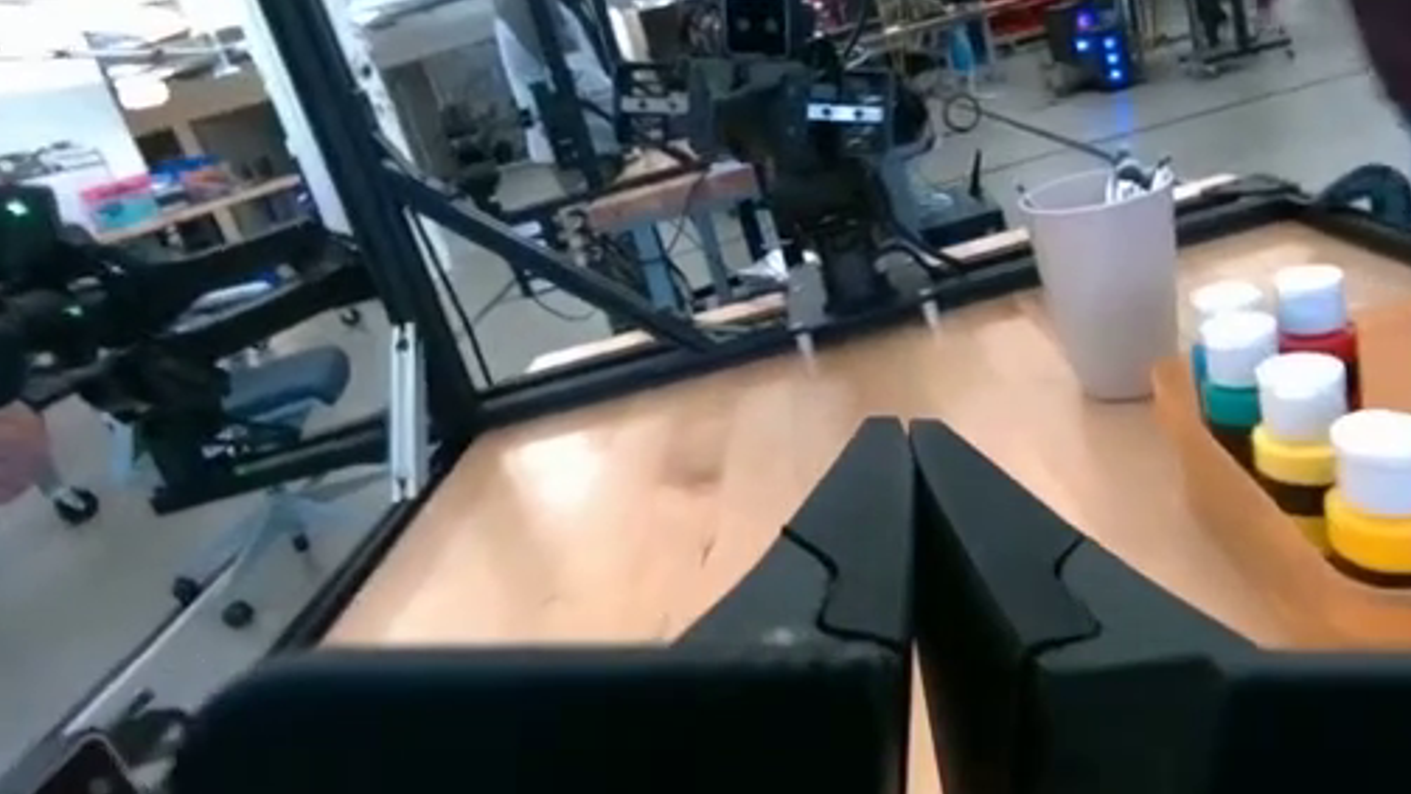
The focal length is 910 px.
To slide the white cup at (1106, 251) away from the centre of the photo, which side of it should I push, right or left? Left
Which side should I shove the white cup at (1106, 251) from, right or left, so it slides out of the frame across the closer side edge? Left
